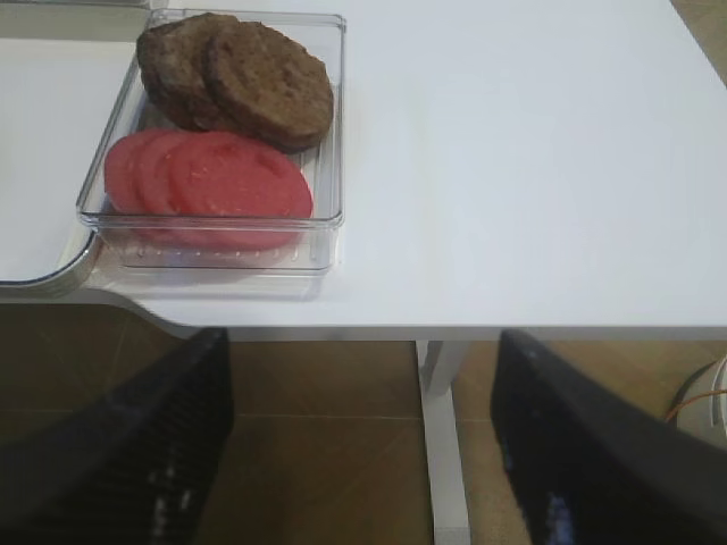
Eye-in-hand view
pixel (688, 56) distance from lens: 48.1 centimetres.
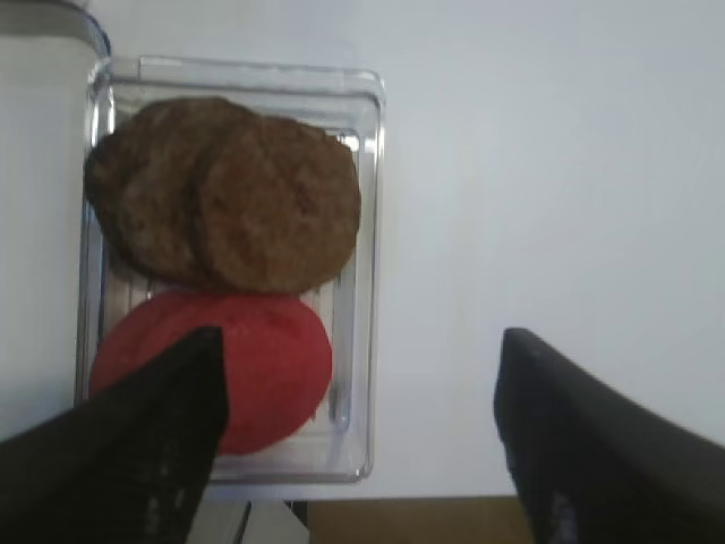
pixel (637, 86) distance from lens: 32.9 centimetres.
